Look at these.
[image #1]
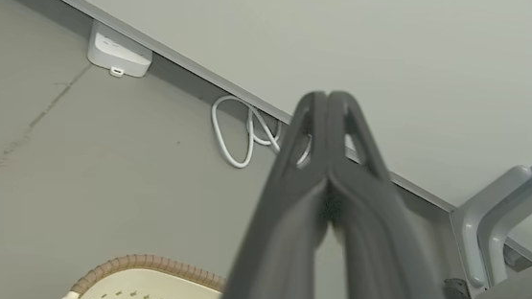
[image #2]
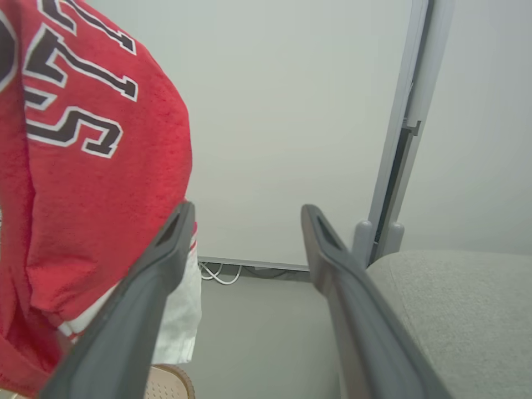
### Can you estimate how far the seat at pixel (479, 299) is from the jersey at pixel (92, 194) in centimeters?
40.1

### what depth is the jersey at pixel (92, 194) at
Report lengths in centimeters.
12.9

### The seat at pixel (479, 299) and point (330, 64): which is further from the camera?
point (330, 64)

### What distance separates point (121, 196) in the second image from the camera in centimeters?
14.4

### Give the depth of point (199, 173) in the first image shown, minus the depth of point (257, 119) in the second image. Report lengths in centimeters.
12.4

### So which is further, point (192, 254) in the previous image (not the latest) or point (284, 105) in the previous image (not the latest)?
point (284, 105) in the previous image (not the latest)

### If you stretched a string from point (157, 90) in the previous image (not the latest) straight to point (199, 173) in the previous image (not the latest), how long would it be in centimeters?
16.7

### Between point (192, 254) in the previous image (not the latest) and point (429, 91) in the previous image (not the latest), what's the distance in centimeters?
43.1

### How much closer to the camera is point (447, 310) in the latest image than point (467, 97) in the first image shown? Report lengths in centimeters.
42.1

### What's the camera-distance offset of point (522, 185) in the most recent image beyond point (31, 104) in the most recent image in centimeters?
53.7

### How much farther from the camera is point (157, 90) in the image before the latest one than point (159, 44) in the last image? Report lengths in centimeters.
23.5

